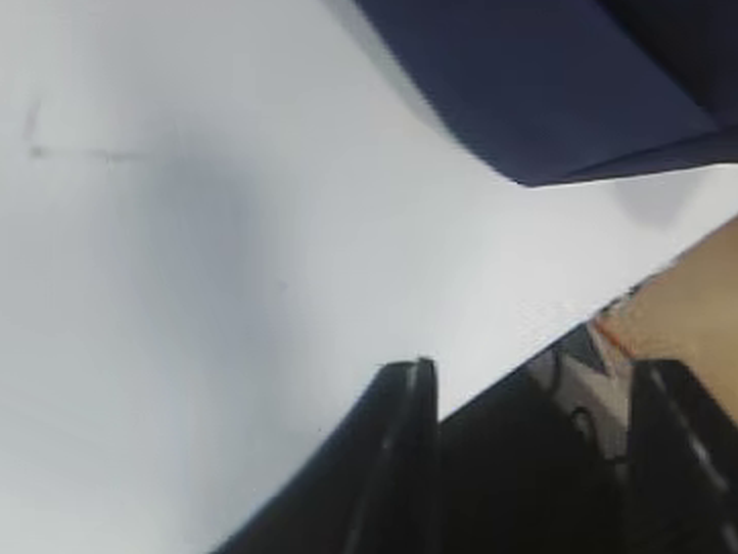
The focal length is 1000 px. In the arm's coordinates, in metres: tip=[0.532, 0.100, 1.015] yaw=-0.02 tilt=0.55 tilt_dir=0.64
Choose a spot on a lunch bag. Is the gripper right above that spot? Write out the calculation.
Lunch bag: at (679, 19)
Going straight down, the gripper lands at: (218, 239)
Error right in the picture ~ 0.083 m
Error up in the picture ~ 0.063 m
Picture right, in the arm's axes = (cos(yaw), sin(yaw)) = (cos(-0.02), sin(-0.02)) = (1.000, -0.020)
Picture up, in the arm's axes = (-sin(yaw), cos(yaw)) = (0.020, 1.000)
Move = error right * picture right + error up * picture up = 0.083 * (1.000, -0.020) + 0.063 * (0.020, 1.000) = (0.084, 0.061) m
Target = tip + move = (0.532, 0.100) + (0.084, 0.061) = (0.616, 0.161) m
Length of the move = sqrt(0.084**2 + 0.061**2) = 0.104 m
Lined up (within 0.02 m)? 0.104 >= 0.02, so no
